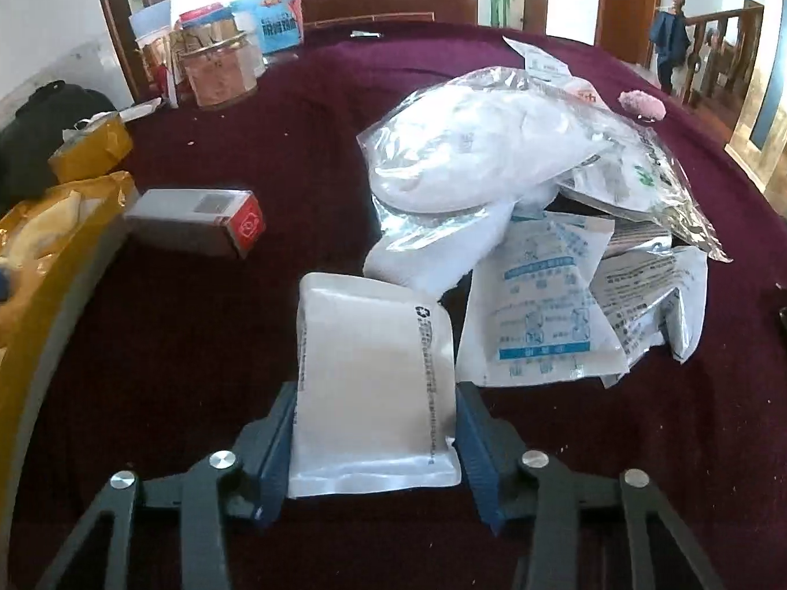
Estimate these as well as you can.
Ignore everything else; how wide is the white pouch at (375, 350) in cm? Answer in JSON.

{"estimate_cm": 4.8}

what depth is the white pouch at (375, 350) at
[cm] Answer in JSON.

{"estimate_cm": 10.8}

